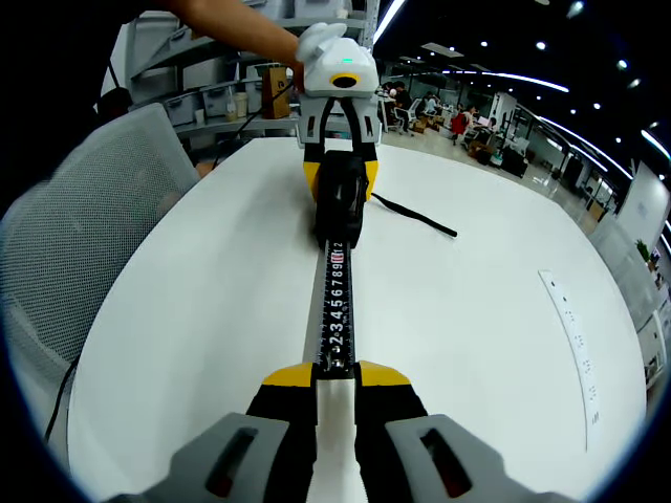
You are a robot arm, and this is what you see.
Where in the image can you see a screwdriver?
Not in view

